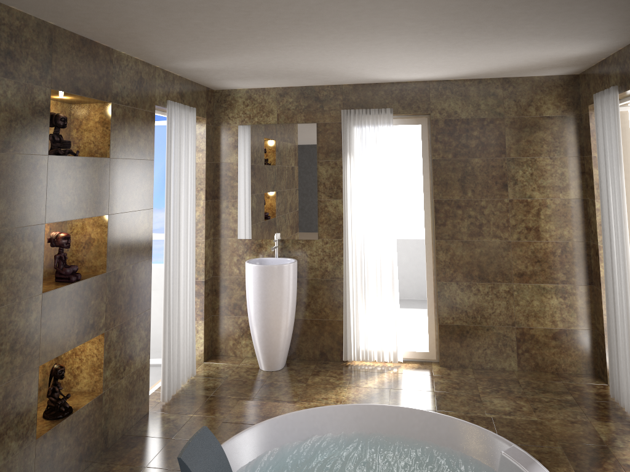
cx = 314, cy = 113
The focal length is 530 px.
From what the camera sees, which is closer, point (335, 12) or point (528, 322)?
point (335, 12)

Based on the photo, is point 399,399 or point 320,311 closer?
point 399,399

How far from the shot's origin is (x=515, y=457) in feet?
8.96

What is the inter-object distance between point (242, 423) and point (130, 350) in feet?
2.93

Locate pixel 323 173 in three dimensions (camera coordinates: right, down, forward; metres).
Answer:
(0.08, 0.55, 4.94)

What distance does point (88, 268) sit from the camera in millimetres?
3341

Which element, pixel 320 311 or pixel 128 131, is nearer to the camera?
pixel 128 131

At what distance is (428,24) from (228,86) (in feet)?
8.31

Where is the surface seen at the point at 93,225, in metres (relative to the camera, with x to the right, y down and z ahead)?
(-1.40, 0.71, 3.37)

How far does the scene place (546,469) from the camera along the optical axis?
2615 mm

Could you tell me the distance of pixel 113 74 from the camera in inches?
137

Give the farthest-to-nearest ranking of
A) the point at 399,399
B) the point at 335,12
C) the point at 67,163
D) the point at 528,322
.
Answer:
1. the point at 528,322
2. the point at 399,399
3. the point at 67,163
4. the point at 335,12

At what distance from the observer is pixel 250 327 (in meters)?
4.58

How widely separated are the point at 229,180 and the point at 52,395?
2428mm

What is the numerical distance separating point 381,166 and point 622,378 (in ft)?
7.68

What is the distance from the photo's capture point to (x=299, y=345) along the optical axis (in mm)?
4813

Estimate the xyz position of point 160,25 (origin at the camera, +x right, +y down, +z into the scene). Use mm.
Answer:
(-859, -491, 2954)

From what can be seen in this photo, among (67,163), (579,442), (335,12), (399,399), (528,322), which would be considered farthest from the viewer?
(528,322)

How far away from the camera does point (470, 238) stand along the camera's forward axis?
4642 mm

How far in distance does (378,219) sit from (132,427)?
245cm

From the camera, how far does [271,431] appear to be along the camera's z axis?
124 inches

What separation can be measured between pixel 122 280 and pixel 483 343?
302 centimetres

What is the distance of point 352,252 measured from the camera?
15.7ft
